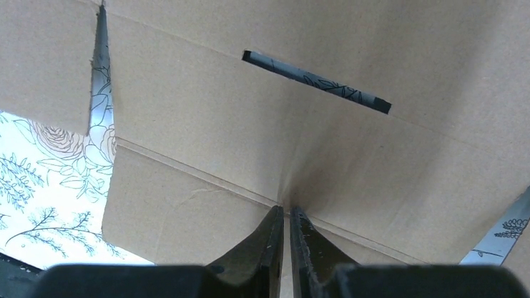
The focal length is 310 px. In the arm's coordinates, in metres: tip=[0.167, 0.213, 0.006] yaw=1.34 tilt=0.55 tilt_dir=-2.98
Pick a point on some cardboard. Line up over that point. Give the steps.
Cardboard: at (38, 46)
Where the gripper would land: (287, 210)
Error right in the picture ≈ -0.116 m
Error up in the picture ≈ 0.077 m
Picture right, in the arm's axes = (cos(yaw), sin(yaw)) = (cos(1.34), sin(1.34)) = (0.229, 0.973)
Picture up, in the arm's axes = (-sin(yaw), cos(yaw)) = (-0.973, 0.229)
Move = error right × picture right + error up × picture up = -0.116 × (0.229, 0.973) + 0.077 × (-0.973, 0.229) = (-0.101, -0.095) m
Target = tip + move = (0.167, 0.213) + (-0.101, -0.095) = (0.066, 0.118) m
Distance to move = √((-0.101)² + (-0.095)²) = 0.139 m
Lined up before the move (within 0.02 m)? 0.139 ≥ 0.02, so no
